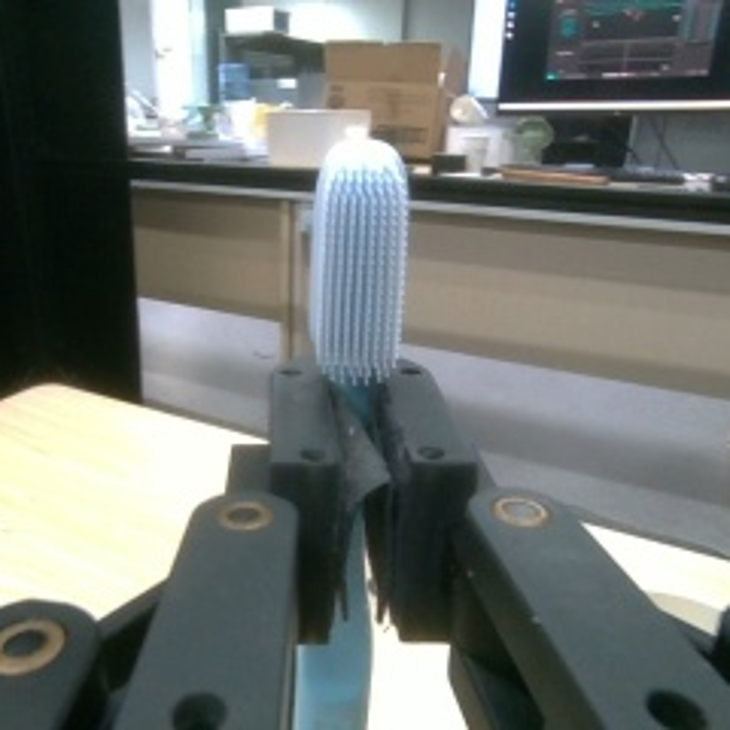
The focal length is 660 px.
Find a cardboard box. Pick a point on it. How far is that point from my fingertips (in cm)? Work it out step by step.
Where the fingertips would meet: at (337, 403), depth ≈ 11.2 cm
Cardboard box: at (399, 80), depth ≈ 180.8 cm
Forward = object depth − fingertip depth = 180.8 − 11.2 = 169.6 cm
Right of the fingertips ≈ 30.6 cm
Down from the fingertips ≈ -78.6 cm
Straight-line distance = √(forward² + right² + down²) = √(169.6² + 30.6² + (-78.6)²) = 189.4 cm
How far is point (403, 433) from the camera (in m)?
0.082
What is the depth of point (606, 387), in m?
2.233
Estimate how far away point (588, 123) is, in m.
1.723
